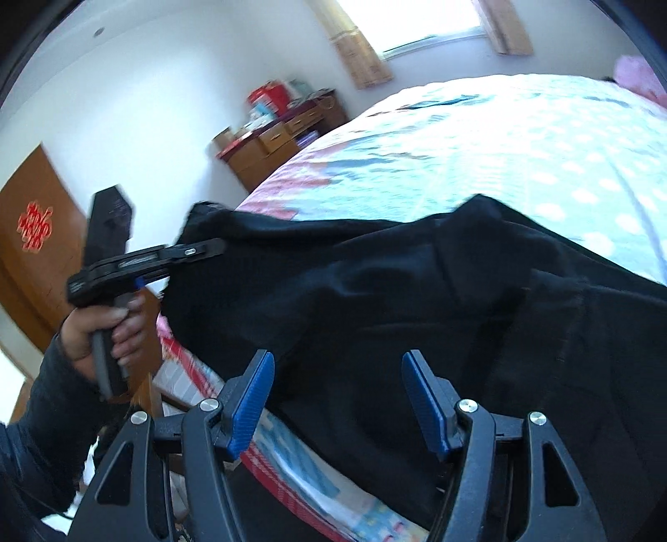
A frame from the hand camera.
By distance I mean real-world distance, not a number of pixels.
direct distance pixel x=442, y=334–pixel x=234, y=185 = 2.300 m
pixel x=174, y=280 / the black fabric near x=396, y=292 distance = 0.215 m
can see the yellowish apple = False
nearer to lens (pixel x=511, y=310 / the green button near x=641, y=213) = No green button in view
